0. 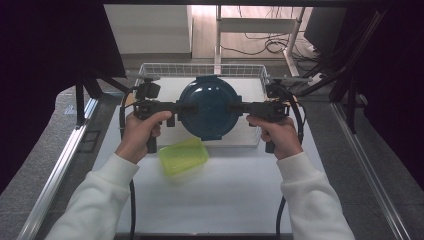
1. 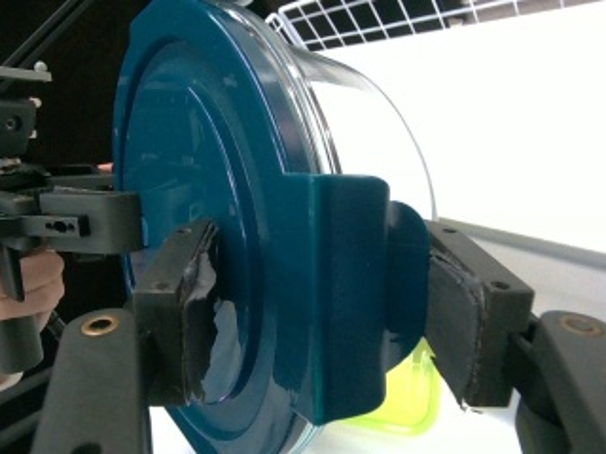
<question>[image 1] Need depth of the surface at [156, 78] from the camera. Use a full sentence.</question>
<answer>The distance from the camera to the surface at [156, 78] is 5.2 inches.</answer>
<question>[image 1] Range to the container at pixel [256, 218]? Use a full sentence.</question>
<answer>The estimated depth of the container at pixel [256, 218] from the camera is 3.3 inches.</answer>
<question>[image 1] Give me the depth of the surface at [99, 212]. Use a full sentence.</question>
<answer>The surface at [99, 212] has a depth from the camera of 6.0 inches.</answer>
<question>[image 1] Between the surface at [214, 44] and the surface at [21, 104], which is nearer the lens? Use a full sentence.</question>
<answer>Checking the surface at [21, 104] against the surface at [214, 44], the one with less depth is the surface at [214, 44].</answer>
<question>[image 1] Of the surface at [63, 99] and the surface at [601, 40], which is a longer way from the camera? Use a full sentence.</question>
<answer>Of the two, the surface at [63, 99] and the surface at [601, 40], the farther is the surface at [63, 99].</answer>
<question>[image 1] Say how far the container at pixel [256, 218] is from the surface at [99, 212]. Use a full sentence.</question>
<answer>distance from the container at pixel [256, 218] to the surface at [99, 212] is roughly 3.8 inches</answer>
